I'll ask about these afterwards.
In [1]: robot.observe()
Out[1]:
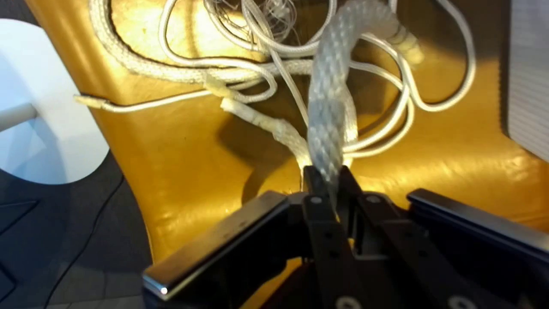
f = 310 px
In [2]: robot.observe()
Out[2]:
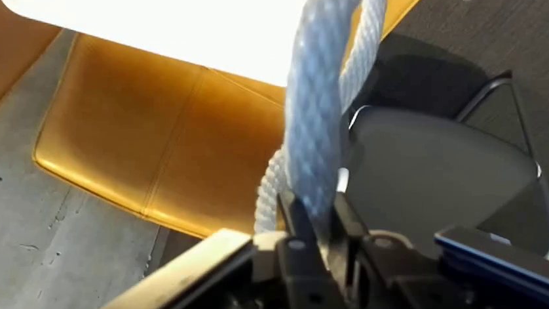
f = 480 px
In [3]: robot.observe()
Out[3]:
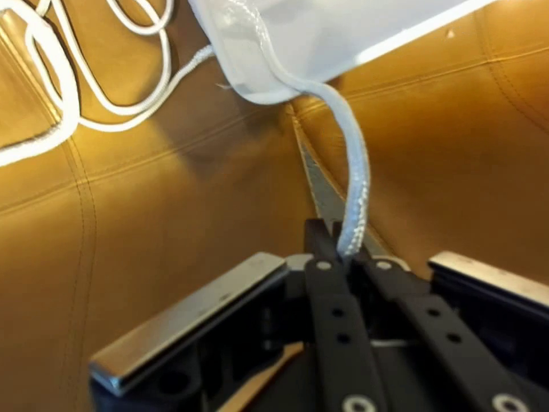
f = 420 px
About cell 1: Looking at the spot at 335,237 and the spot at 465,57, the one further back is the spot at 465,57.
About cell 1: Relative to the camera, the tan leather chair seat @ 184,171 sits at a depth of 33.1 cm.
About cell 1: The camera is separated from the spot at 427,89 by 27.7 cm.
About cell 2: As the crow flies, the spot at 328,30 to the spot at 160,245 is 65.6 cm.
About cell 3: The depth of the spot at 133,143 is 38.5 cm.
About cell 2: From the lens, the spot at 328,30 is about 14.7 cm away.
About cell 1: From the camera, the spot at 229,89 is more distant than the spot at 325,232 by 19.0 cm.
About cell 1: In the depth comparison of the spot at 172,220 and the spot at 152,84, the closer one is the spot at 152,84.
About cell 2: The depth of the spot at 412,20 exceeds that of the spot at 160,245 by 74.1 cm.
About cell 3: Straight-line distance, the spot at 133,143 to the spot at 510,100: 35.0 cm.
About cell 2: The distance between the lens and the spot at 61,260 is 66.4 cm.
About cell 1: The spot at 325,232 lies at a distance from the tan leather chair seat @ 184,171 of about 25.6 cm.
